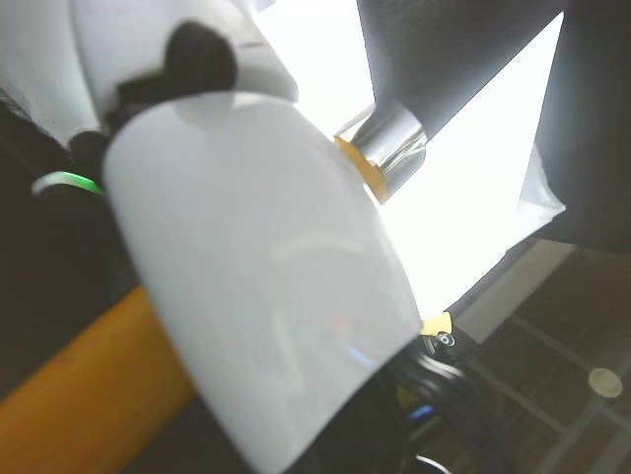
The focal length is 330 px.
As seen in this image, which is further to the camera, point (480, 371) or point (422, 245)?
point (480, 371)

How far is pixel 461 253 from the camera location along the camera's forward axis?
63.3 centimetres

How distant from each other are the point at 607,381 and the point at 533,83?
199.7 cm

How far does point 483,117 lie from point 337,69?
254 mm

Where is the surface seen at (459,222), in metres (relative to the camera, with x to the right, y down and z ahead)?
(0.229, -0.075, 0.566)

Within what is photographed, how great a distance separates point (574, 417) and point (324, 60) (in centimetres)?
224.0

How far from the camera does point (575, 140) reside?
530 mm

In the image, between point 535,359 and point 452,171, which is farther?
point 535,359

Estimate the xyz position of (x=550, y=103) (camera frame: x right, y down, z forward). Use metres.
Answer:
(0.348, -0.254, 0.495)

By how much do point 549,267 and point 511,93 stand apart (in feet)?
6.134

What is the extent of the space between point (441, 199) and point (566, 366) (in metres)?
1.919

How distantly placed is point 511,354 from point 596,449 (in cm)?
59.5

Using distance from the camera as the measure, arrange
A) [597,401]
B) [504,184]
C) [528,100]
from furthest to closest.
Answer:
[597,401]
[504,184]
[528,100]

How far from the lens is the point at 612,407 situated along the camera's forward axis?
1.694 m

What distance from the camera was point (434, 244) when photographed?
561 mm

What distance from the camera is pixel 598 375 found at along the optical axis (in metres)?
1.756

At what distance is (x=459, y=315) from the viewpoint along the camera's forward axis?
2.028m

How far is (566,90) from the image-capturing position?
46.6 cm

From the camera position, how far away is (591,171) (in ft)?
1.863

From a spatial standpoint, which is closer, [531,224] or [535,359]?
[531,224]

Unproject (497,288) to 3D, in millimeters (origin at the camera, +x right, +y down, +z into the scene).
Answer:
(1043, 141, 1995)

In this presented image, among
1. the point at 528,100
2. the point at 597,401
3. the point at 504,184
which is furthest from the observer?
the point at 597,401

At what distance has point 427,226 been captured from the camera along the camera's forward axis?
522 mm
